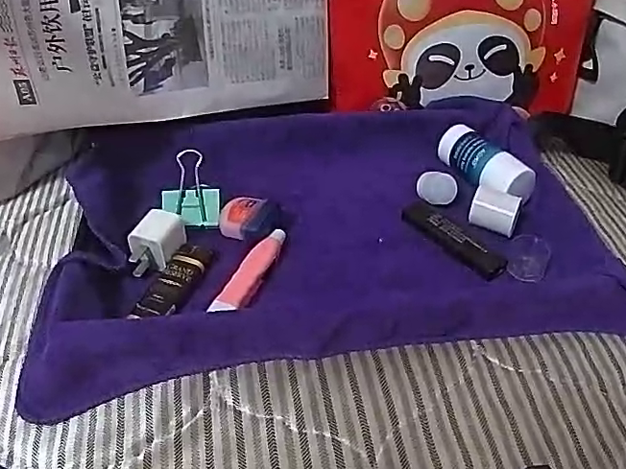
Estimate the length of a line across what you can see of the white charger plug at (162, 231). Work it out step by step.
Physical size ~ 4.0 cm
Edges: (136, 263), (177, 215)
Size in the image = sqrt((177 - 136)**2 + (263 - 215)**2) = 63 px
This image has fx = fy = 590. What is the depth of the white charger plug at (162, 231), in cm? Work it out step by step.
Depth = focal length * physical size / size in the image = 590 * 4.0 / 63 = 37.5 cm
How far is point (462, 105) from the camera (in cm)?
44.6
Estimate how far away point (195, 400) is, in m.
0.311
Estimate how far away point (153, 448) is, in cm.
29.1
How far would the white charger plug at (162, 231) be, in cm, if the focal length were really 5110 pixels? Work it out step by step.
Depth = focal length * physical size / size in the image = 5110 * 4.0 / 63 = 324.4 cm
